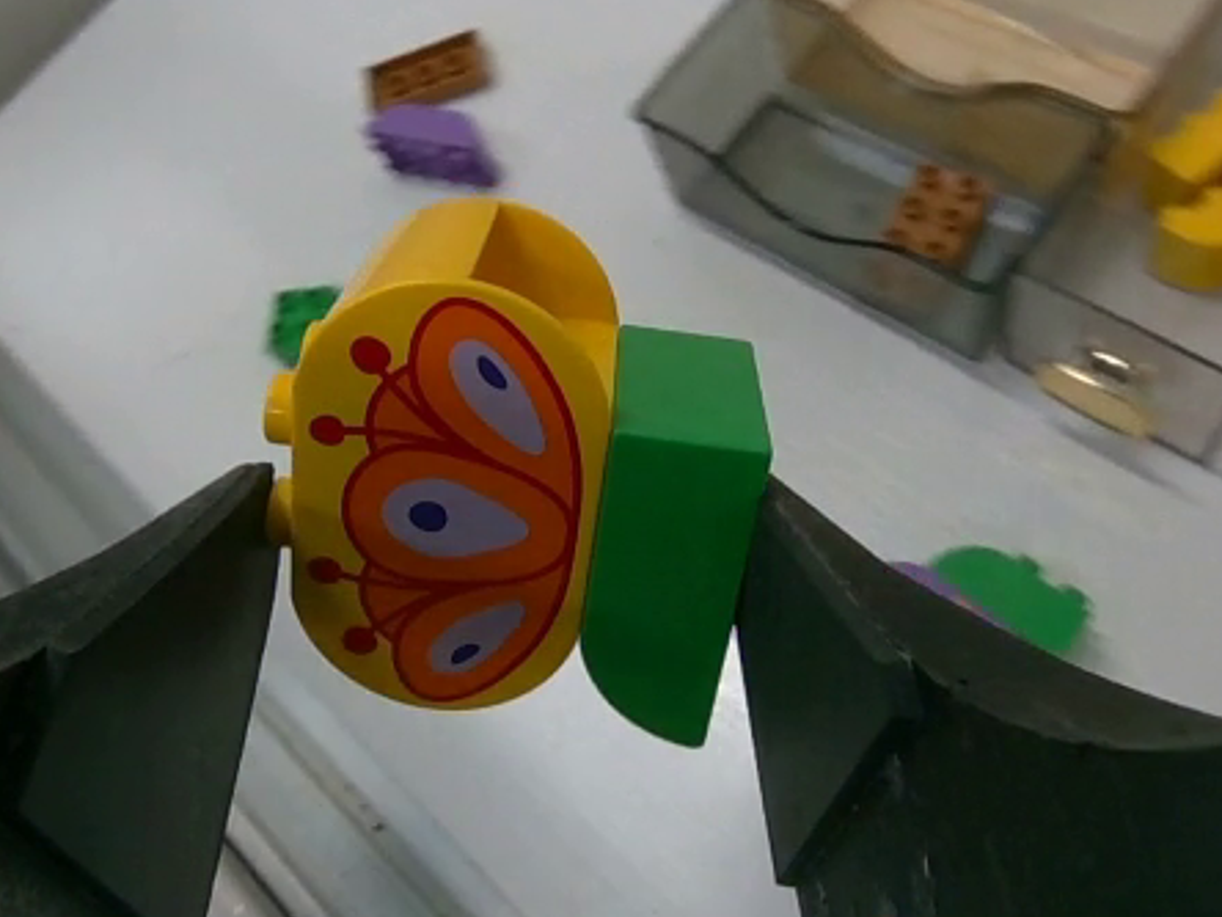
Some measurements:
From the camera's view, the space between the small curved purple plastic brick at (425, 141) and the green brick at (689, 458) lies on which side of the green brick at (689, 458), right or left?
Left.
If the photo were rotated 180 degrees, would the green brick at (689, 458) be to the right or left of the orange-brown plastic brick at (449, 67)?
Left.
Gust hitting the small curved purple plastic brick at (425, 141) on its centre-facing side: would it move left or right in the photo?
Left.
